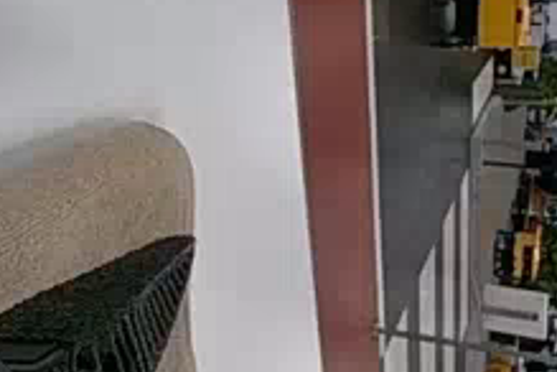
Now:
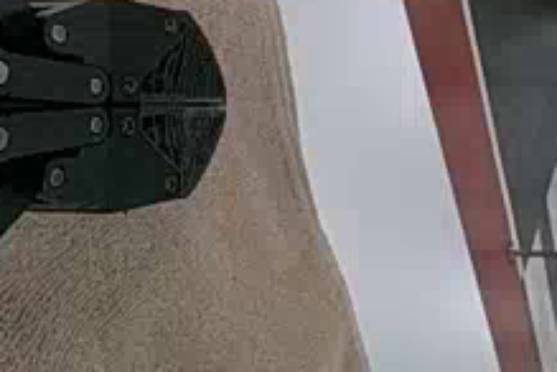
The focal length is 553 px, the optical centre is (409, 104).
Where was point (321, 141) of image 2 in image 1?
[200, 262]
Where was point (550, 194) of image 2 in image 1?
[423, 274]
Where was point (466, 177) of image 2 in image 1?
[343, 248]
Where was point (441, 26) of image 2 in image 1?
[344, 98]
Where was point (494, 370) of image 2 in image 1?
out of view
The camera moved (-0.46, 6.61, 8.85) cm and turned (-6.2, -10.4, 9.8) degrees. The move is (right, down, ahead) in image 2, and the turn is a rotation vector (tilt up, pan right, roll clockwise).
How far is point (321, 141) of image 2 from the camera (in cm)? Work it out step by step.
Same point in image 1: (200, 262)
Lens distortion: small
Without the rotation = (200, 262) rotated by (6.2, 10.4, -9.8) degrees = (334, 216)
Shift in y = 216 − 141 = 75 px
Pixels from centre = 216 − 104 = 112 px
Depth = (focal length × move down − pixels from centre × move ahead) ÷ shift = (553 × 6.61 − 112 × 8.85) ÷ 75 = (3655.33 − 991.2) ÷ 75 = 2664.13 ÷ 75 = 35.5 cm
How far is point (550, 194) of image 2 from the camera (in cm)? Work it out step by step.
Same point in image 1: (423, 274)
Lens distortion: small
Without the rotation = (423, 274) rotated by (6.2, 10.4, -9.8) degrees = (547, 201)
Shift in y = 201 − 194 = 7 px, too small to triangulate
Estimated depth ≈ 472.1 cm
